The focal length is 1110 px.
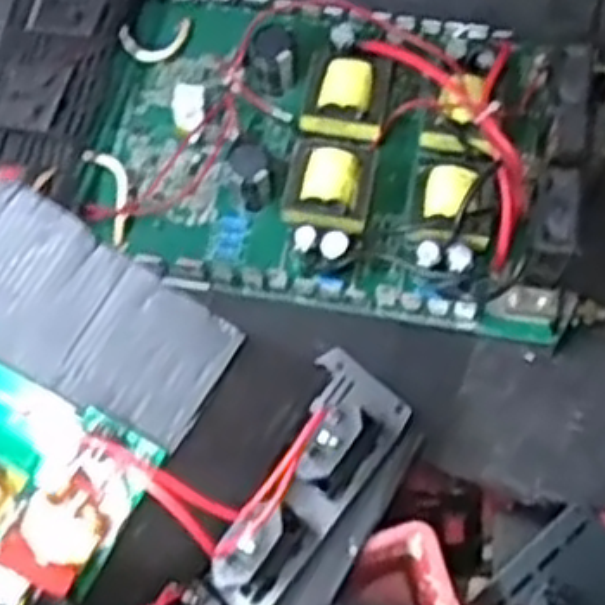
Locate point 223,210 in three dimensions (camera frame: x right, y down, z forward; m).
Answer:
(-0.044, -0.052, 0.617)

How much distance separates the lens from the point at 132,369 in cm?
47.0

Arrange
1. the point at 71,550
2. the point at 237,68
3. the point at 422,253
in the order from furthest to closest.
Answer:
the point at 237,68
the point at 422,253
the point at 71,550

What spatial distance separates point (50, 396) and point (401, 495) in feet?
0.648

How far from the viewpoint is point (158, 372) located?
18.46 inches

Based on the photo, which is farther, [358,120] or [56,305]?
[358,120]

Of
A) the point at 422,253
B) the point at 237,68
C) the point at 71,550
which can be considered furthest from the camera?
the point at 237,68

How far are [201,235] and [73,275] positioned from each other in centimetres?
15.1

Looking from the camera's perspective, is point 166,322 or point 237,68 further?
point 237,68

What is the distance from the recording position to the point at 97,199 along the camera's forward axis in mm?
627

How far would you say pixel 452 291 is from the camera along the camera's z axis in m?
0.576

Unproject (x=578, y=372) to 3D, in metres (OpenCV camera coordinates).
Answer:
(0.144, 0.036, 0.580)

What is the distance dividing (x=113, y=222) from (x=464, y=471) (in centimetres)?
22.8

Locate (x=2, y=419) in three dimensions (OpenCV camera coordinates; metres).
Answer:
(-0.125, 0.047, 0.478)

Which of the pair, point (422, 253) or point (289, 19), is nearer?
point (422, 253)

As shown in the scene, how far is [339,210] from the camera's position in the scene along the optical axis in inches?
23.19

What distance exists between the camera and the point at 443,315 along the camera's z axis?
58.2 centimetres

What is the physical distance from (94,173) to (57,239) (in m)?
0.167

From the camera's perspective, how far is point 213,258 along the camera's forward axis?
1.981 feet

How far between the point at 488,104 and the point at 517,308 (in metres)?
0.109

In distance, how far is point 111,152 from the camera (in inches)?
24.94

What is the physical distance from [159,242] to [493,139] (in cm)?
18.8

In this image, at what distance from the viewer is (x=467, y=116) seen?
1.928 feet
